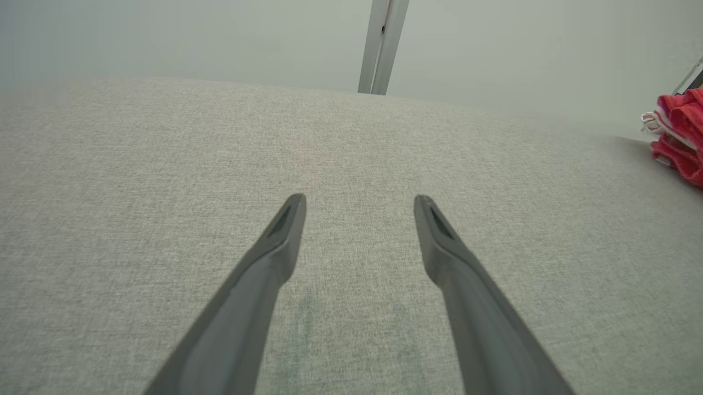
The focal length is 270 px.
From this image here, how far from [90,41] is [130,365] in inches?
28.24

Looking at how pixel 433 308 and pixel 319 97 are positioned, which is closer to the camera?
pixel 433 308

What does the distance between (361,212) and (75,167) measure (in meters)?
0.207

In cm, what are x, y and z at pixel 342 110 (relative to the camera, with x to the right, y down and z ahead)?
(-1.0, -9.0, 30.8)

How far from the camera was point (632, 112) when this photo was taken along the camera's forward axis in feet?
2.768

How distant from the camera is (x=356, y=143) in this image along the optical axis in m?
0.253

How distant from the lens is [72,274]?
12.9cm

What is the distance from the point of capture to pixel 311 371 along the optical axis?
0.388 feet

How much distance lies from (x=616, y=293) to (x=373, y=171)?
7.52 inches

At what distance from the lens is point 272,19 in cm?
54.7

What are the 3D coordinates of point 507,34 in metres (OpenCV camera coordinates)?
(0.378, -0.372, 0.631)

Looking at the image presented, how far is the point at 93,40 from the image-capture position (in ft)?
1.708

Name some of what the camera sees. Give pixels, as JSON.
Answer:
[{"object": "garment", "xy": [679, 140]}]

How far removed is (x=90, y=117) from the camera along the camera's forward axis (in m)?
0.231

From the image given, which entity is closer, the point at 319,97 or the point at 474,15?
the point at 319,97

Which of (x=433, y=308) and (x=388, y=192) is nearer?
(x=433, y=308)

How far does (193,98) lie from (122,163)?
0.121m

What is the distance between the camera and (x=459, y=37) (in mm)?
622
